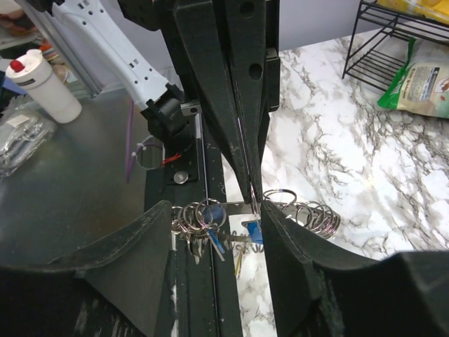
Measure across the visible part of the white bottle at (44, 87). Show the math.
True size ~ 7.7 cm
Endpoints: (33, 99), (56, 76)
Apparent size = sqrt((56 - 33)**2 + (99 - 76)**2) = 33 px
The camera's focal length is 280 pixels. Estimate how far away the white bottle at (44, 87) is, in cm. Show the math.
Distance = focal length * true size / apparent size = 280 * 7.7 / 33 = 65.3 cm
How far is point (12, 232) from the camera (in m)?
0.570
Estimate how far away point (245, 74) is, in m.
0.161
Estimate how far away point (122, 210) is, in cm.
54.6
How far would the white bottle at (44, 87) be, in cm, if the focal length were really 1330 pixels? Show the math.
Distance = focal length * true size / apparent size = 1330 * 7.7 / 33 = 310.3 cm
